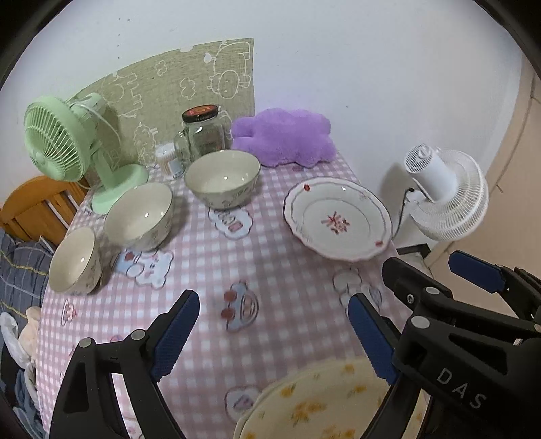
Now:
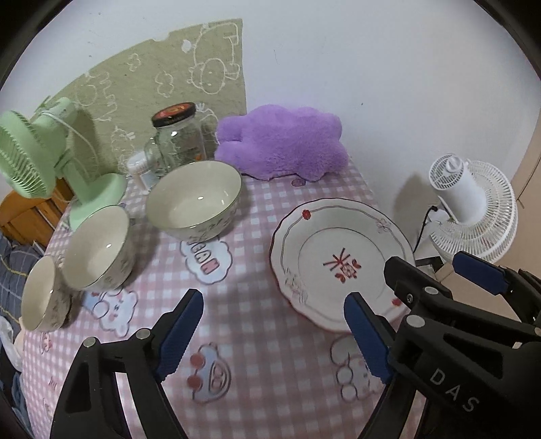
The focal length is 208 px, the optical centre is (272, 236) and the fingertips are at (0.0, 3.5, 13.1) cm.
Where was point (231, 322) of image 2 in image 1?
[255, 265]
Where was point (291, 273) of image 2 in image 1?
[299, 224]
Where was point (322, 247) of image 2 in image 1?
[320, 210]
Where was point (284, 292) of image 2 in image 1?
[296, 234]
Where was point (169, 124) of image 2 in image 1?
[197, 120]
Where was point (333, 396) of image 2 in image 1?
[339, 316]
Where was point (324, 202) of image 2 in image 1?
[319, 179]
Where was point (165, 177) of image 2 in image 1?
[196, 161]
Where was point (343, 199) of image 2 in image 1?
[333, 178]
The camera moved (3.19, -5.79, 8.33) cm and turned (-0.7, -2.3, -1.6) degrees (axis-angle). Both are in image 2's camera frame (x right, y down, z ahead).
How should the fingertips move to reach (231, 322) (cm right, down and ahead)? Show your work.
In image 1: (255, 265)
Lens distortion: too large to triangulate
Estimated depth ≈ 20.7 cm
Right of the camera ≈ -4.5 cm
Down from the camera ≈ 9.4 cm
From the fingertips = (right, down, depth) − fingertips = (-4.5, 9.4, 20.7) − (0.0, 3.5, 13.1) = (-4.5, 5.9, 7.6) cm
Is that point where the fingertips would close? no
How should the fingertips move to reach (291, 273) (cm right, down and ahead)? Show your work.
In image 1: (299, 224)
Lens distortion: small
Corrected for the turn = (299, 224) rotated by (0.7, 2.3, 1.6) degrees = (308, 222)
Parallax in y = 222 − 273 = -51 px
Pixels from centre = 222 − 236 = -14 px
Depth = (focal length × move down − pixels from centre × move ahead) / parallax = (208 × (-5.79) − (-14) × 8.33) / (-51) = (-1204.32 − (-116.62)) / (-51) = -1087.7 / (-51) = 21.3 cm
Right of the camera = (x − centre x) × depth / focal length = (291 − 272) × 21.3 / 208 = 1.9 cm
Down from the camera = (y − centre y) × depth / focal length = (273 − 236) × 21.3 / 208 = 3.8 cm
From the fingertips = (right, down, depth) − fingertips = (1.9, 3.8, 21.3) − (0.0, 3.5, 13.1) = (1.9, 0.3, 8.2) cm
Is that point where the fingertips would close? no
